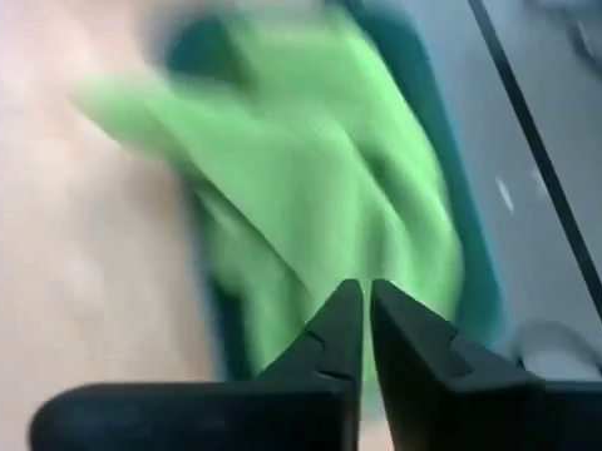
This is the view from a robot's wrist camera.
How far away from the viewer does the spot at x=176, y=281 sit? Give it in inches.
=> 9.3 inches.
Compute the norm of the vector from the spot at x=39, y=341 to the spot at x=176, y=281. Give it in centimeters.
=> 7.1 centimeters.
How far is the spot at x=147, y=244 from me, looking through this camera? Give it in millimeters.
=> 236 millimeters.
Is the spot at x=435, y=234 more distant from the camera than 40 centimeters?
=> Nope.
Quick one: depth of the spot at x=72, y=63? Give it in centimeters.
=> 24.5 centimeters.
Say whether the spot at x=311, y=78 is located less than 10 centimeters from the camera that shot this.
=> Nope.
